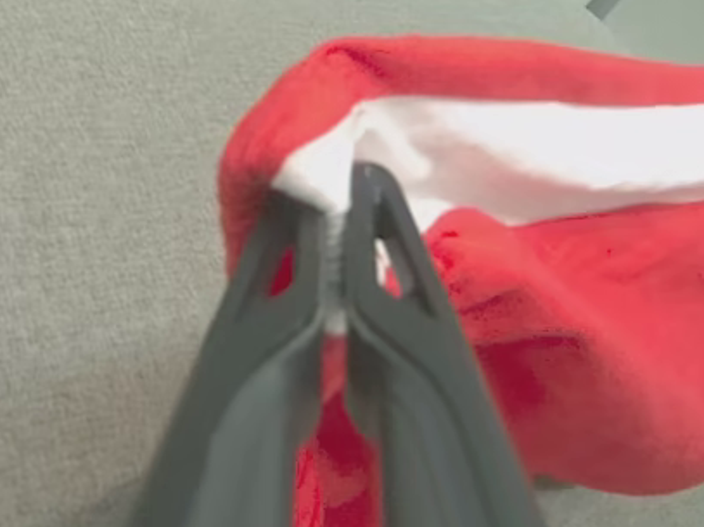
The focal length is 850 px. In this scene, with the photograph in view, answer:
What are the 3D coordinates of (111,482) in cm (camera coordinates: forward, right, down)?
(25.4, -7.0, 6.4)

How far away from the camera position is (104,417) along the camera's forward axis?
0.26m

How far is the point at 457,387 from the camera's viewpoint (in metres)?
0.07

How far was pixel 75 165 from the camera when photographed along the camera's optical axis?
30.4 cm

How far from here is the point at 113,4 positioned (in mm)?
368

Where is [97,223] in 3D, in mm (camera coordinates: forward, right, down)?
(295, -90, -14)

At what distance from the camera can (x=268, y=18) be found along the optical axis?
0.43 meters

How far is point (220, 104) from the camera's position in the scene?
14.29 inches

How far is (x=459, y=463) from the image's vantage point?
0.226 feet

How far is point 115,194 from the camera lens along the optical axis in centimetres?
30.5

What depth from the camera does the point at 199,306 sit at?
29.9cm
